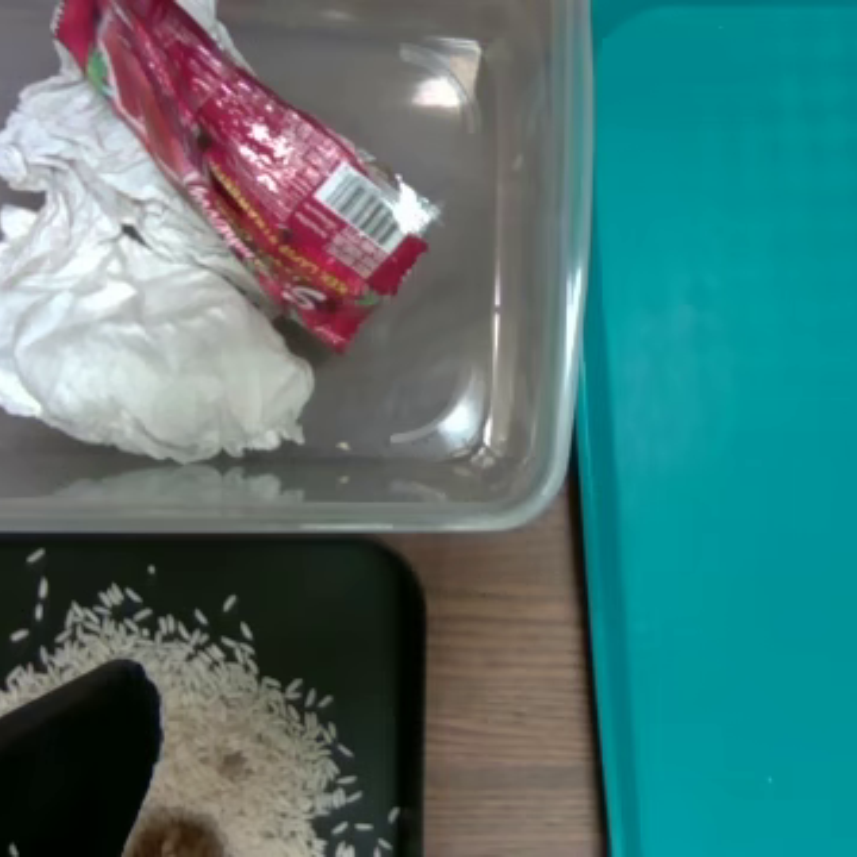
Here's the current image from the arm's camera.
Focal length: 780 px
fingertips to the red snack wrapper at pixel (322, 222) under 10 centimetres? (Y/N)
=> N
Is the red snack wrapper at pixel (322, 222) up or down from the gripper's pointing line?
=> up
